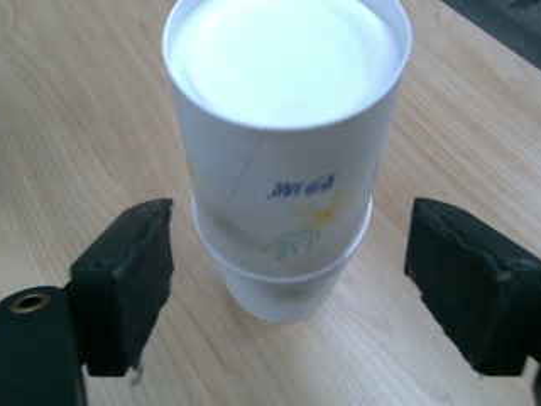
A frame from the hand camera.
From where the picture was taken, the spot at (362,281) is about 24 centimeters away.
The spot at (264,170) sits 9 centimeters from the camera.
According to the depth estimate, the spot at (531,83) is 31 centimeters from the camera.
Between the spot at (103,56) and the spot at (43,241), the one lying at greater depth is the spot at (103,56).
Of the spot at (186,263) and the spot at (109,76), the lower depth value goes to the spot at (186,263).
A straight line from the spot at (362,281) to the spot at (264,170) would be 18 centimeters long.
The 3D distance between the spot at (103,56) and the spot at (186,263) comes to 22 centimeters.
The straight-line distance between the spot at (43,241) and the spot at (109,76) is 16 centimeters.
